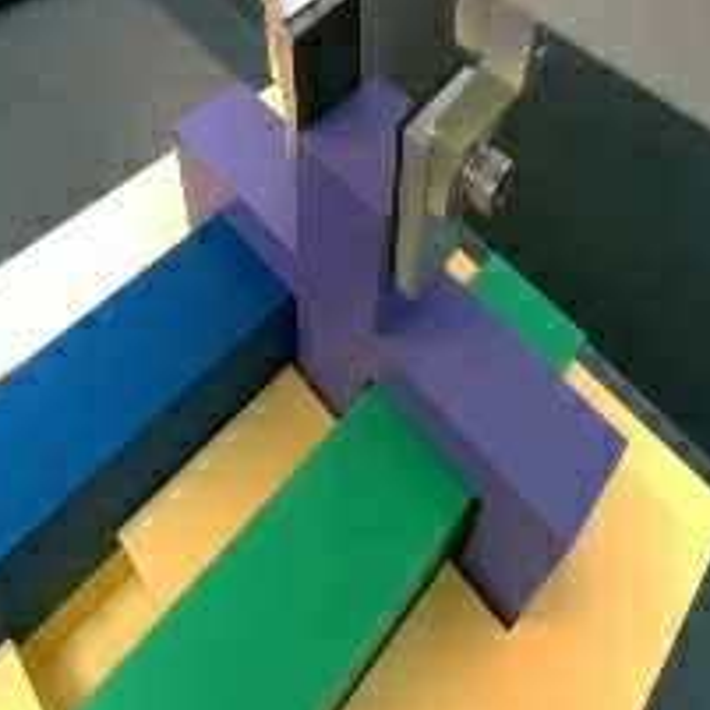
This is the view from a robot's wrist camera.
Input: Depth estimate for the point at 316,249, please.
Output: Close to 14.9 cm.
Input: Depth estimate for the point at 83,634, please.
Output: Close to 17.3 cm.
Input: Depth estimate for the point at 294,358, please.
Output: Close to 19.4 cm.
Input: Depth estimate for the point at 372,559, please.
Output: Close to 14.1 cm.
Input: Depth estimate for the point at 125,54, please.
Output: Close to 35.0 cm.
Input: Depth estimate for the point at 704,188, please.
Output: Close to 22.8 cm.
